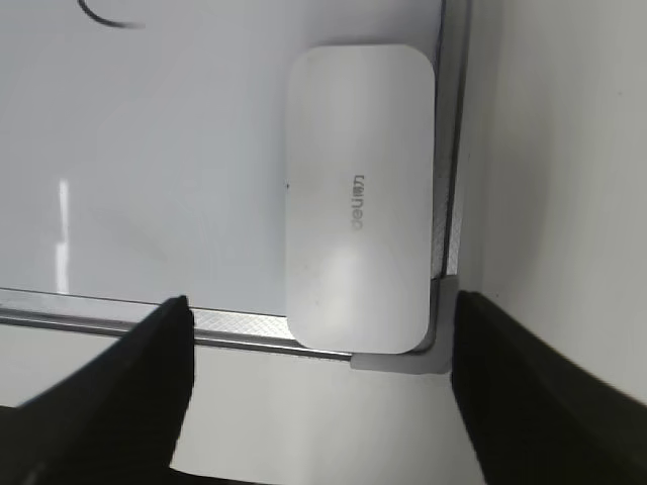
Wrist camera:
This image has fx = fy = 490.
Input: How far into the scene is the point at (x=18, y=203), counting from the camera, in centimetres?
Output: 25.6 cm
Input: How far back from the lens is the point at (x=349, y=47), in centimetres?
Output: 22.4 cm
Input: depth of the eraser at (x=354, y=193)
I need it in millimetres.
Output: 222 mm
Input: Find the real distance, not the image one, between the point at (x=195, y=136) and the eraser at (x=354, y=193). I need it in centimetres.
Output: 8.5 cm
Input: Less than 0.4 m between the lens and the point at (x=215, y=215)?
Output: yep
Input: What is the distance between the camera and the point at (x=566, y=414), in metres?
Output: 0.071 m
